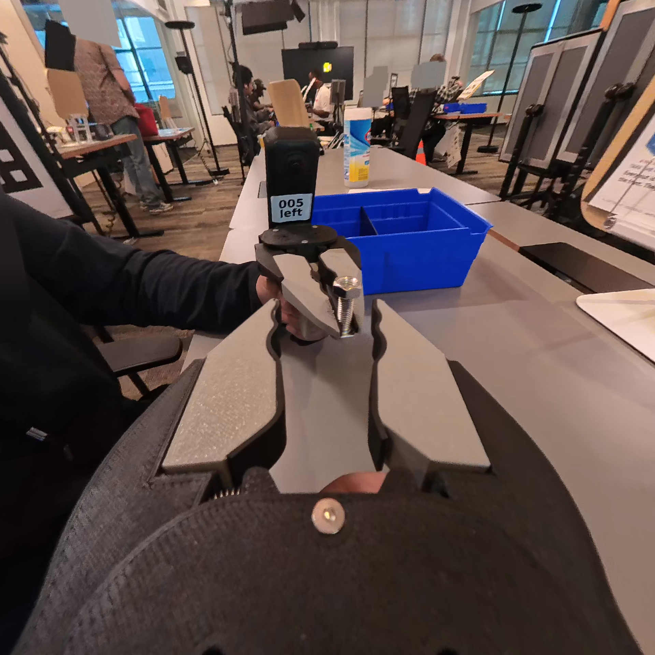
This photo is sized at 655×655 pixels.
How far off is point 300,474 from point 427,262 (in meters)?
0.33

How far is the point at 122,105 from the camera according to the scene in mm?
2648

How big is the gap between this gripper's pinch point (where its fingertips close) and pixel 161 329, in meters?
1.78

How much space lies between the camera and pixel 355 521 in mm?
49

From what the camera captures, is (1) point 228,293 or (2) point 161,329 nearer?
(1) point 228,293

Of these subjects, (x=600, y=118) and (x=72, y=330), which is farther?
(x=600, y=118)

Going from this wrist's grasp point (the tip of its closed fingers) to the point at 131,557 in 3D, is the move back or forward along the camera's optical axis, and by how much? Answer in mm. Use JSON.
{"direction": "back", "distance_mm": 108}

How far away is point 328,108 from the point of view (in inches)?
151.77

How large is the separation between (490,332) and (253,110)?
423.2cm

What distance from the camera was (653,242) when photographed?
0.27 meters

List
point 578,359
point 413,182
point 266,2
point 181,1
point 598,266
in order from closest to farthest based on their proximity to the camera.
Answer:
1. point 578,359
2. point 598,266
3. point 413,182
4. point 266,2
5. point 181,1

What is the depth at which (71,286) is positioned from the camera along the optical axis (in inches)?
14.13

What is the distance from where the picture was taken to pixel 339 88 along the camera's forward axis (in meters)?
3.79

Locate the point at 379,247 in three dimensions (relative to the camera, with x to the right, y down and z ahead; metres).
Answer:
(0.071, -0.109, 0.376)

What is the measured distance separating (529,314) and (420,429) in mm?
408

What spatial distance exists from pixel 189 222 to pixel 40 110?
2.67m

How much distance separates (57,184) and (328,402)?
0.84 meters

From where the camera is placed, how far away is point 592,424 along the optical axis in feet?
0.84

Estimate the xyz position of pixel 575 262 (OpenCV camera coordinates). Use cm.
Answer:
(43.9, -11.6, 48.7)

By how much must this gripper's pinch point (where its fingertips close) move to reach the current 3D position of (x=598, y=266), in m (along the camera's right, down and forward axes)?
(0.468, -0.091, 0.321)

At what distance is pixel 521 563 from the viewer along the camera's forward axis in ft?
0.14

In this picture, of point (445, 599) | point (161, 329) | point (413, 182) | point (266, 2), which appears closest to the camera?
point (445, 599)

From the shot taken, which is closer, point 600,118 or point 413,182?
point 600,118

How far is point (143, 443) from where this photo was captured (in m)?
0.07

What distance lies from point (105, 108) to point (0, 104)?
2.98m

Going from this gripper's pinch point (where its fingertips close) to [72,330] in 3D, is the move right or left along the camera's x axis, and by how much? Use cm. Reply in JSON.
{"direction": "left", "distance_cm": 31.2}

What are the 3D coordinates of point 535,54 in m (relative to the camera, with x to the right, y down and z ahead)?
(0.658, -0.867, 0.871)
